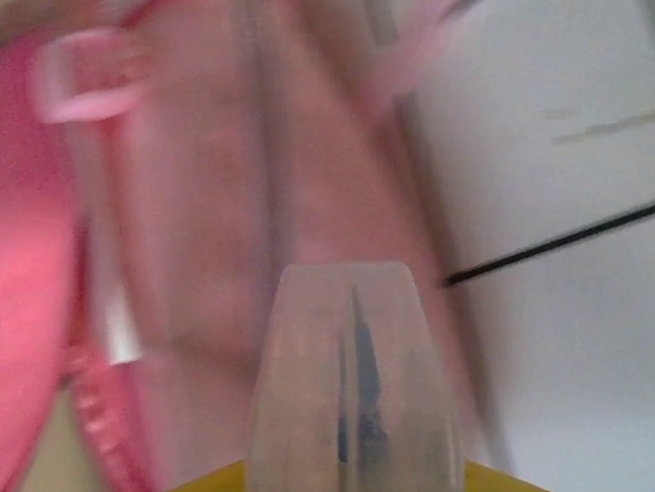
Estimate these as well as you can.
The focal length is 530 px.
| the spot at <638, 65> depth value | 16.0 centimeters |
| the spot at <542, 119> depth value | 18.4 centimeters |
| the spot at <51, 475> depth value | 68.9 centimeters |
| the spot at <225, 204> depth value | 18.7 centimeters |
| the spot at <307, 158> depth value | 19.0 centimeters |
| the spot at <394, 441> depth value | 6.1 centimeters |
